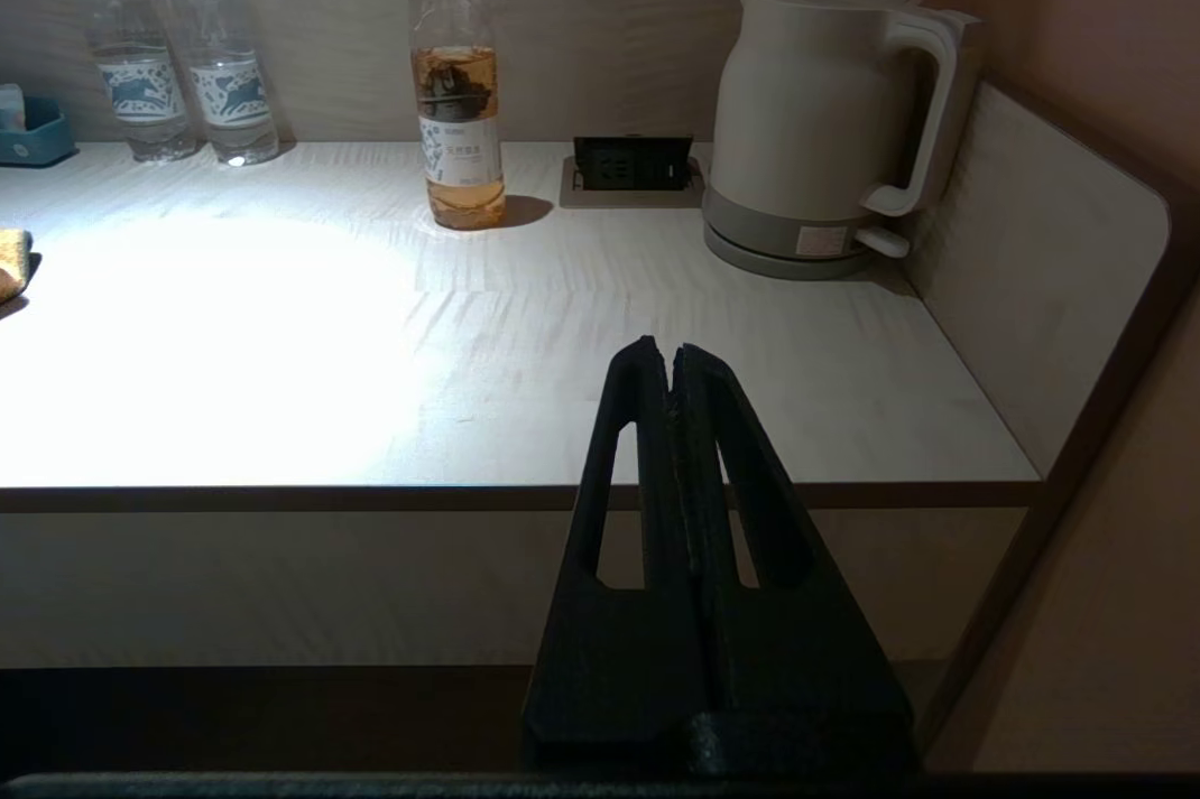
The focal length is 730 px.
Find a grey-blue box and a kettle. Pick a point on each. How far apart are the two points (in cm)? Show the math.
Grey-blue box: pixel (34, 147), depth ≈ 70.5 cm
Kettle: pixel (821, 74), depth ≈ 47.0 cm
Difference in the image plane ≈ 70.4 cm
Depth difference = 70.5 - 47.0 = 23.5 cm
Total distance = √(difference in the image plane² + depth difference²) = √(70.4² + 23.5²) = 74.2 cm
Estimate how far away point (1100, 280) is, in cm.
34.7
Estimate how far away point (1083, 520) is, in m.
0.398
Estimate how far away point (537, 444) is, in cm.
40.6
